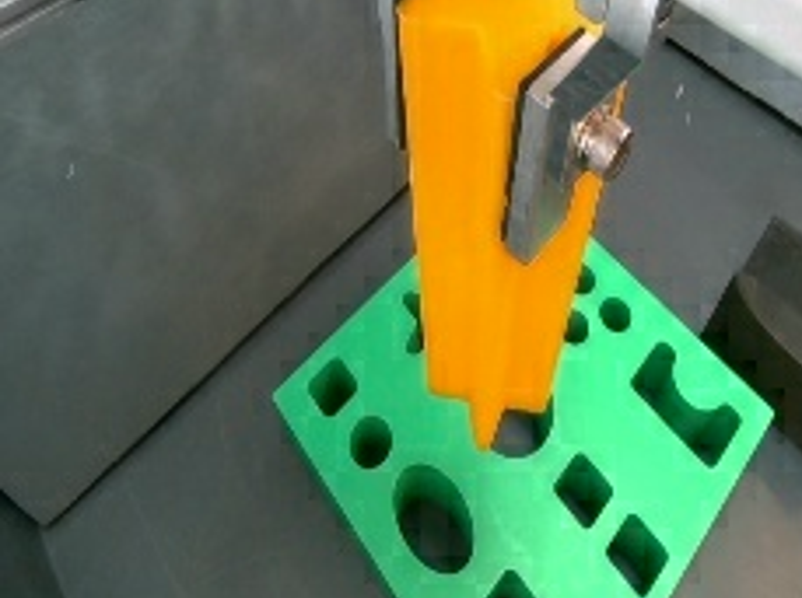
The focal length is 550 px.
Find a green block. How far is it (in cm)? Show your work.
Pixel: (576, 543)
Edge pixels: (396, 595), (673, 318)
Apparent size = √((673 - 396)² + (595 - 318)²) = 392 px
True size ≈ 22.9 cm
Distance from the camera = focal length · true size / apparent size = 550 · 22.9 / 392 = 32.1 cm
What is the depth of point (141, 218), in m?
0.376
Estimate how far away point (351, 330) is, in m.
0.375
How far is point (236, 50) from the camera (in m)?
0.407
